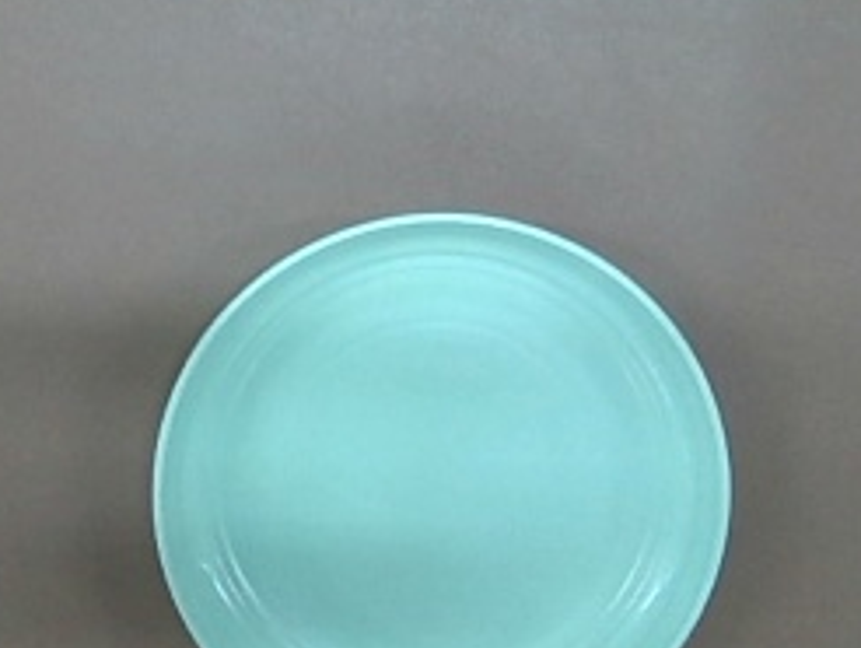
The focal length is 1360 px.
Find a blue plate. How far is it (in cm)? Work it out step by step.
Position in the image: (442, 471)
Endpoints: (155, 492), (729, 492)
Size in pixels = 729 - 155 = 574 px
Physical size ~ 19.7 cm
Depth = focal length * physical size / size in pixels = 1360 * 19.7 / 574 = 46.7 cm
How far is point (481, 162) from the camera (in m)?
0.470
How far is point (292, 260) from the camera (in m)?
0.454
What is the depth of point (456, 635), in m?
0.491
